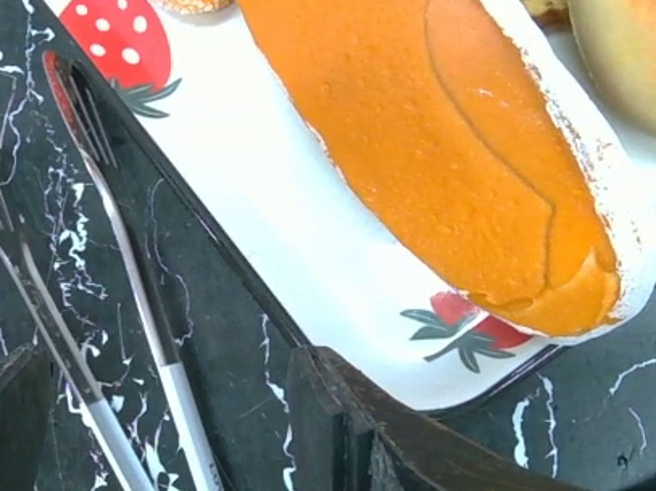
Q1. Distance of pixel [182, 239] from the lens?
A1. 0.305 m

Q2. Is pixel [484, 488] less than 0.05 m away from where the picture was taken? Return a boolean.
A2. False

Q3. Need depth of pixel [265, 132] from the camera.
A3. 0.296 m

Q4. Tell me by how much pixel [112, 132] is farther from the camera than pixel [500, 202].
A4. 0.096 m

